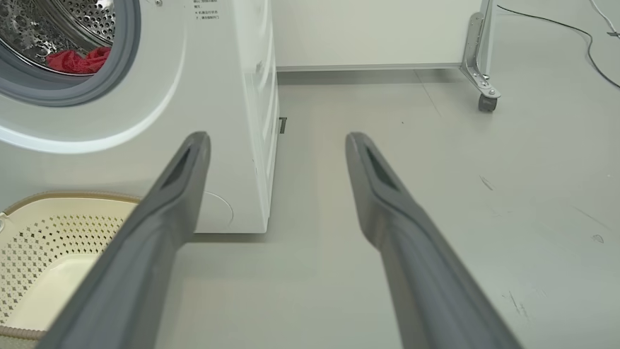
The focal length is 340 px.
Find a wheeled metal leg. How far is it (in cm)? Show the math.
Position in the image: (488, 98)
Edges: (468, 24), (486, 111)
Size in the image = √((486 − 468)² + (111 − 24)²) = 89 px
Actual size ≈ 25.0 cm
Depth = focal length × actual size / size in the image = 340 × 25.0 / 89 = 95.5 cm
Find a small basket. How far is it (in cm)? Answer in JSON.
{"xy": [1, 296], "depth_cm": 51.5}
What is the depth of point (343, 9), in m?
0.949
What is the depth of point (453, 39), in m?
0.962
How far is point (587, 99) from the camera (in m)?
0.905
